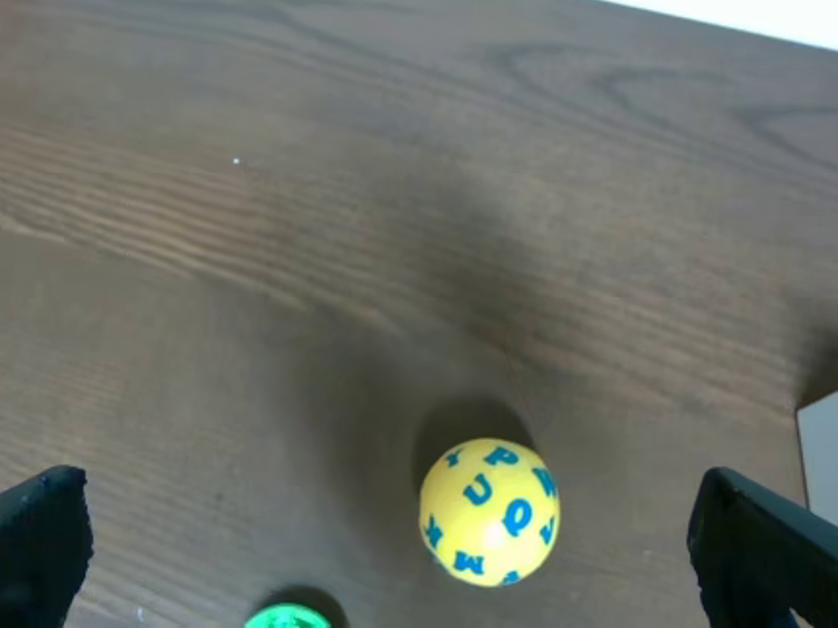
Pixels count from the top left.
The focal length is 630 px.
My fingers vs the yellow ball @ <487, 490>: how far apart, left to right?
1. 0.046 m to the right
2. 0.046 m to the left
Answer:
1
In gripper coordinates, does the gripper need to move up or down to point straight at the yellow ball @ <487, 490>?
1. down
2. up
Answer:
1
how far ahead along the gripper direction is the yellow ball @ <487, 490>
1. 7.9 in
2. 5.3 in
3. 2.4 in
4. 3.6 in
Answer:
2
